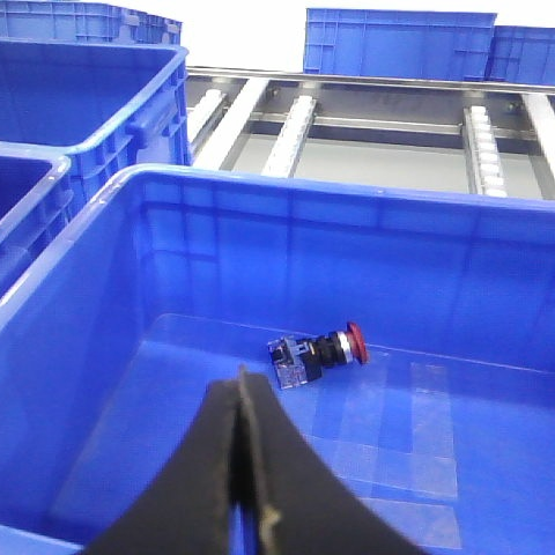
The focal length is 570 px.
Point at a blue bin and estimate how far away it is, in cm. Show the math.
Location: (371, 43)
Endpoints: (306, 42), (489, 47)
Apparent size = sqrt((489 - 306)**2 + (47 - 42)**2) = 183 px
Physical size ~ 41.6 cm
Depth = focal length * physical size / apparent size = 570 * 41.6 / 183 = 129.6 cm
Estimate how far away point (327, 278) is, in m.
0.490
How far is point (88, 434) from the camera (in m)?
0.447
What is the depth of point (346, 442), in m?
0.447
